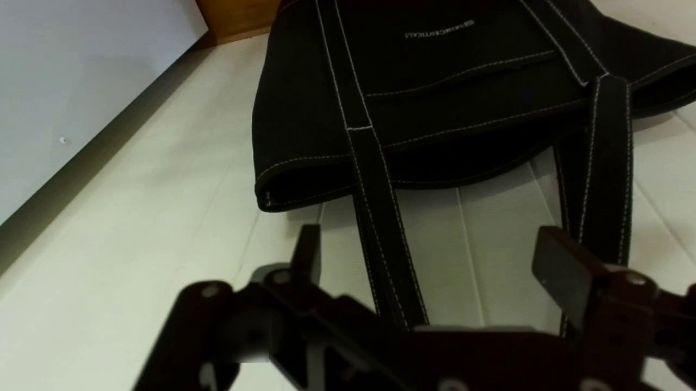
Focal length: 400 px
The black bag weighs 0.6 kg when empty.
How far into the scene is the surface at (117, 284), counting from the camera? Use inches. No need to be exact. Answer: around 20 inches
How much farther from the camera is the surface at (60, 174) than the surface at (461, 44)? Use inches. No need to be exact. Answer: around 15 inches
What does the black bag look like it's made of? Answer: It seems to be made of a thick woven fabric, such as canvas.
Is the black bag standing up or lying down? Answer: The bag is lying down on the pale surface.
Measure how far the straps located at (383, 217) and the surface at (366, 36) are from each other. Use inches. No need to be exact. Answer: around 10 inches
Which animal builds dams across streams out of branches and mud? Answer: The beaver
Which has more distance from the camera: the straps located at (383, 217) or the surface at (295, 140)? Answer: the surface at (295, 140)
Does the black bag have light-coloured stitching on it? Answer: Yes, it does.
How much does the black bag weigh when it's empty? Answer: 0.6 kg
